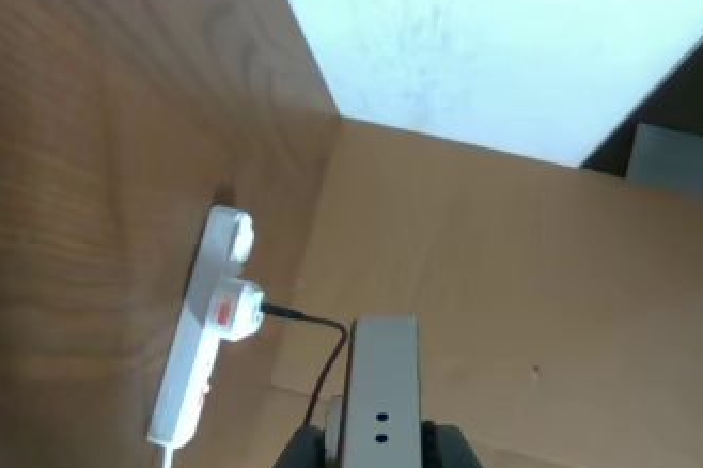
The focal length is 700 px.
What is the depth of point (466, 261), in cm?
100.5
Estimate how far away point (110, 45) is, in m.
0.382
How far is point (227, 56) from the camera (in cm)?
55.8
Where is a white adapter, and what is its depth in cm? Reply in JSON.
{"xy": [219, 315], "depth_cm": 57.6}
